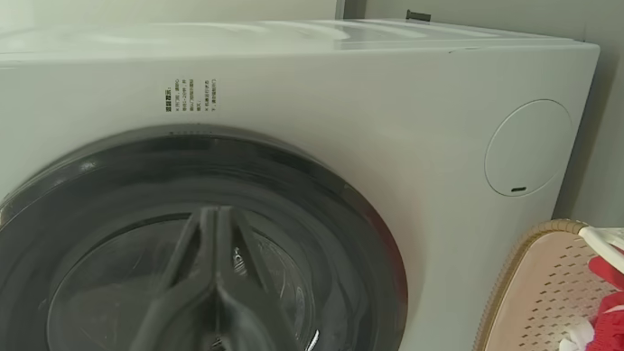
- What distance separates the surface at (574,272) from the camera in centimeters?
- 47.8 cm.
- Give me the range from the camera to the surface at (143,266). Report lengths in centimeters.
- 45.5 cm.
- What's the camera depth reading for the surface at (293,129) in centimeters?
- 42.3 cm.
